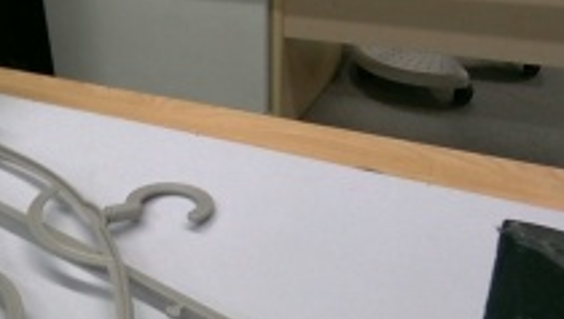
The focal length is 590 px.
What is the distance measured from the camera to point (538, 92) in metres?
1.993

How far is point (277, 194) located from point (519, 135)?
1456 millimetres

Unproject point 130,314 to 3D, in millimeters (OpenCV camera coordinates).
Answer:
(-87, 90, 323)

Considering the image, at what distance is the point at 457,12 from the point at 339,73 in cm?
74.9

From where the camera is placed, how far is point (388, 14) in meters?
1.465

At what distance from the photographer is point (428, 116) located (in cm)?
186.0

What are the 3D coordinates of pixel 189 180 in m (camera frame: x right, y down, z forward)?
(-0.075, 0.017, 0.463)

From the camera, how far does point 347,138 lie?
55.4 centimetres

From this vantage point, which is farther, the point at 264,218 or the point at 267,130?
the point at 267,130

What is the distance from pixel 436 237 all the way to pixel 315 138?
6.98 inches

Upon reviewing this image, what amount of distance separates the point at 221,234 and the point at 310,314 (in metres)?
0.094

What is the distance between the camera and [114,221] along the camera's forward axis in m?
0.405

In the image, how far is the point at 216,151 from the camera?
0.501 m

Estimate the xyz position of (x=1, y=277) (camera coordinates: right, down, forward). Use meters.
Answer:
(-0.177, 0.074, 0.342)

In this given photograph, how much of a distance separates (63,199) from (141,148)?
3.74 inches

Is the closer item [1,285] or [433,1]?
[1,285]

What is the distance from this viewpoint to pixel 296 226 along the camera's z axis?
0.415 meters

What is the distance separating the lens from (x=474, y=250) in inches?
15.68

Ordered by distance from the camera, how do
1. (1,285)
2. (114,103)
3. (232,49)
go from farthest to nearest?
(232,49), (114,103), (1,285)

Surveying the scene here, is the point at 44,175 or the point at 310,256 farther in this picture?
the point at 44,175

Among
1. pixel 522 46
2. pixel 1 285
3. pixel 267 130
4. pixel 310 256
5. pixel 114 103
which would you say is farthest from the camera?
pixel 522 46

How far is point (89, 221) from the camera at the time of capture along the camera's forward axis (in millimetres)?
402

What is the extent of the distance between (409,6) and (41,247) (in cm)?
121.7
